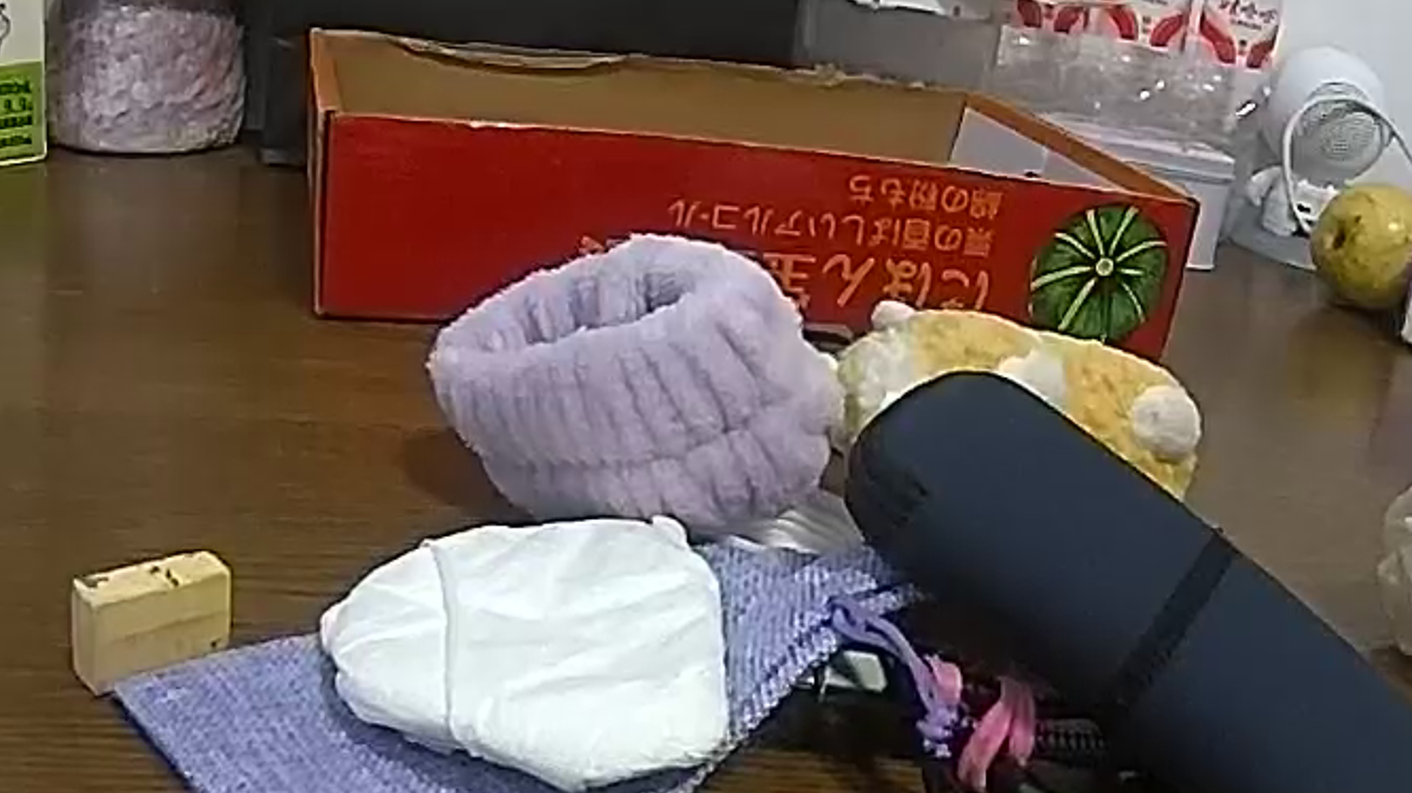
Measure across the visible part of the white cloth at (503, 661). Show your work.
Actual size ≈ 7.4 cm
Opposite edges: (331, 672), (729, 648)
Size in the image = sqrt((729 - 331)^2 + (672 - 648)^2) = 399 px
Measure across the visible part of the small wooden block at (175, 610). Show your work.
Actual size ≈ 3.5 cm
Opposite edges: (71, 641), (234, 594)
Size in the image = sqrt((234 - 71)^2 + (641 - 594)^2) = 170 px
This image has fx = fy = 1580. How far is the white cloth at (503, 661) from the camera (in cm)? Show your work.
Depth = focal length * actual size / size in the image = 1580 * 7.4 / 399 = 29.3 cm
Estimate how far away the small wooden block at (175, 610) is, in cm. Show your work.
Depth = focal length * actual size / size in the image = 1580 * 3.5 / 170 = 32.5 cm
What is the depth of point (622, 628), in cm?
30.3
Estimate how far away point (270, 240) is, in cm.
61.6
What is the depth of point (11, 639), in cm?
32.4
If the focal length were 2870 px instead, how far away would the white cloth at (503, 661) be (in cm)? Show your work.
Depth = focal length * actual size / size in the image = 2870 * 7.4 / 399 = 53.2 cm
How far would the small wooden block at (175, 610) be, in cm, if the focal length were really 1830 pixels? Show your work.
Depth = focal length * actual size / size in the image = 1830 * 3.5 / 170 = 37.7 cm
